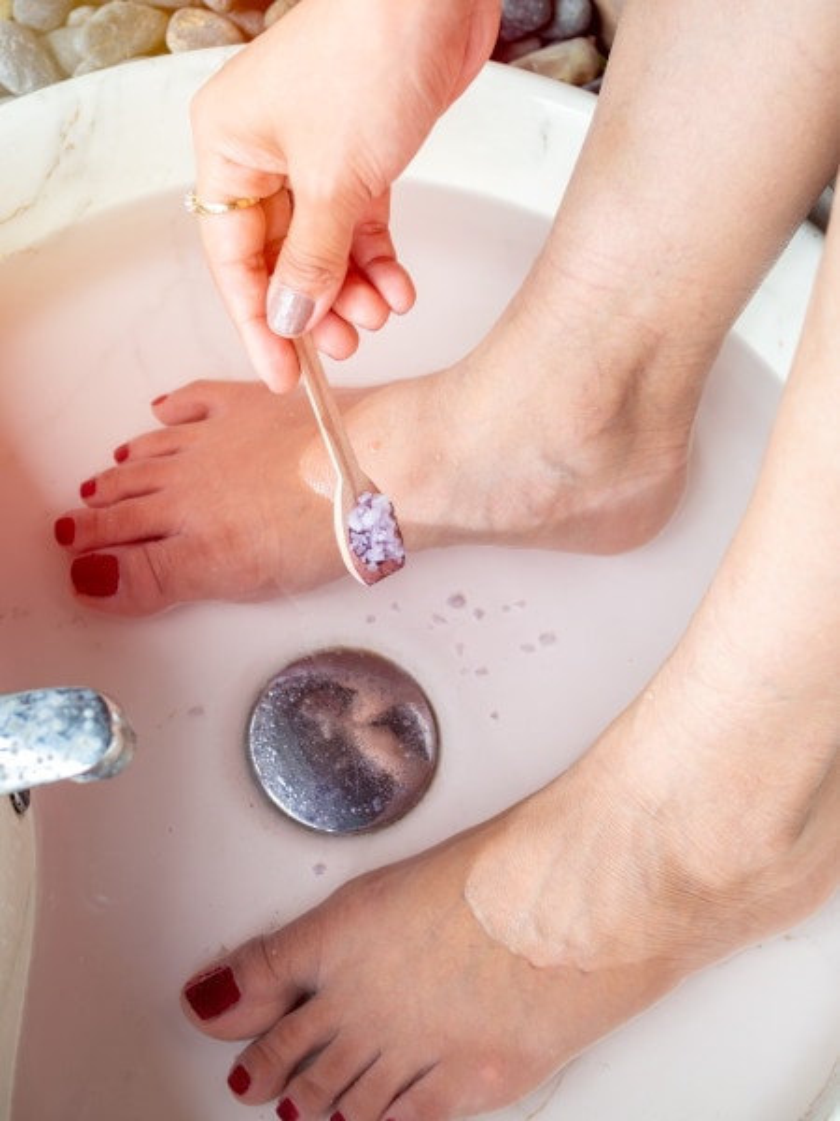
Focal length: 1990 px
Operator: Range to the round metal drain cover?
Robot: About 0.655 m.
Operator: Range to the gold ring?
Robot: About 0.546 m.
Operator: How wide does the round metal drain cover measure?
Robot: About 0.063 m.
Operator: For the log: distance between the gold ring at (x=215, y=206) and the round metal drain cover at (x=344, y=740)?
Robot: About 0.193 m.
